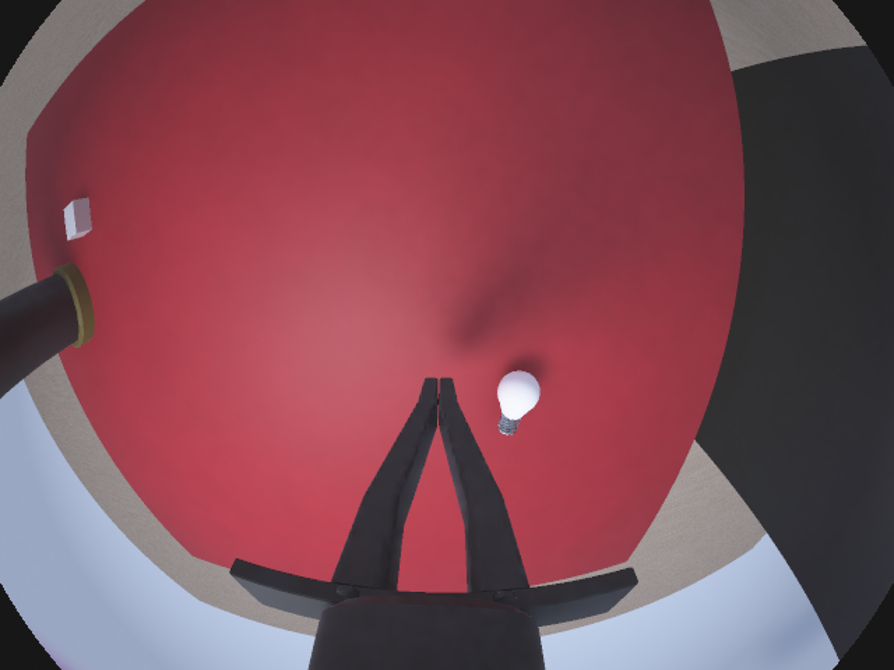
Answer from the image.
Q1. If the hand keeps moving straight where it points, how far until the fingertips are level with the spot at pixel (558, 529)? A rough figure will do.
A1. 4 cm

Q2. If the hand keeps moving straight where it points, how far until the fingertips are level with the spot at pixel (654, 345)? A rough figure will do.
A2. 4 cm

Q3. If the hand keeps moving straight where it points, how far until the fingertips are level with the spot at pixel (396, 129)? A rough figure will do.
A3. 3 cm

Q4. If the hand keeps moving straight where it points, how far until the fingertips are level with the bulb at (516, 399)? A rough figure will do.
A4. 1 cm

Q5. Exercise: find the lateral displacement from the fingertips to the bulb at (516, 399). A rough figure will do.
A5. right by 5 cm

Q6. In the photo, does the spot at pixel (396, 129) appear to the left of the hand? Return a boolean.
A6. true

